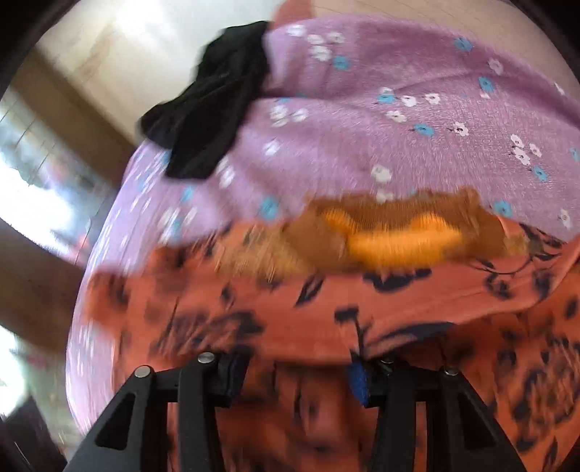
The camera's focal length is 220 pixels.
viewer distance to the surface at (327, 178): 19.2 cm
the surface at (284, 77) distance from viewpoint: 24.3 cm
the surface at (211, 90) z-depth: 28.1 cm
farther of the surface at (389, 84) and the surface at (306, 89): the surface at (306, 89)
